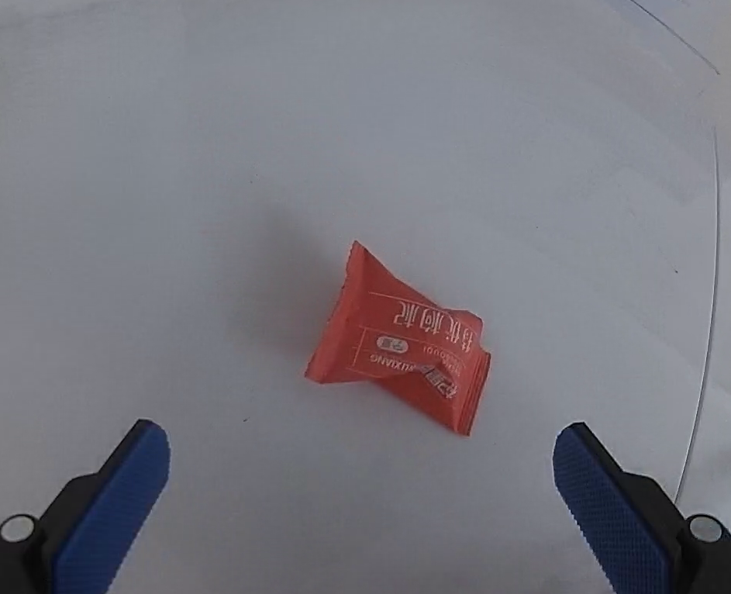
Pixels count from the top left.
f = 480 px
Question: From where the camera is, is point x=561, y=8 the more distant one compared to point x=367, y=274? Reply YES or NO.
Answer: YES

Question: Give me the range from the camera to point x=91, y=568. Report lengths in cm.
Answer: Around 6.6 centimeters

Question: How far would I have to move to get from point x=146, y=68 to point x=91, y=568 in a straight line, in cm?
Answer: Around 24.9 centimeters

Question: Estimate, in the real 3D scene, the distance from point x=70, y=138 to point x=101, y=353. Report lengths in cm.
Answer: Around 11.7 centimeters

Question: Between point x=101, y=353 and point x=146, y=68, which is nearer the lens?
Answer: Point x=101, y=353

